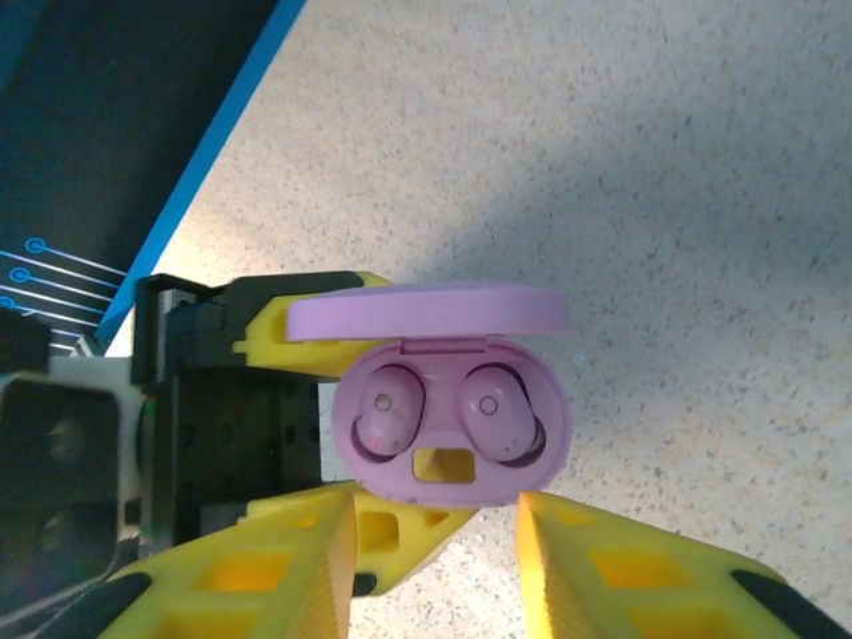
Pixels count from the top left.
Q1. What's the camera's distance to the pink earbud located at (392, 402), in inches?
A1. 4.8 in.

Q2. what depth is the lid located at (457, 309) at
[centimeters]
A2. 9.0 cm.

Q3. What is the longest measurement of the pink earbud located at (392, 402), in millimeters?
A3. 21 mm.

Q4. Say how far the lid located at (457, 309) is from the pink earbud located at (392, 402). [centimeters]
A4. 4.1 cm.

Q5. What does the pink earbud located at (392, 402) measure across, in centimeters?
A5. 1.4 cm.

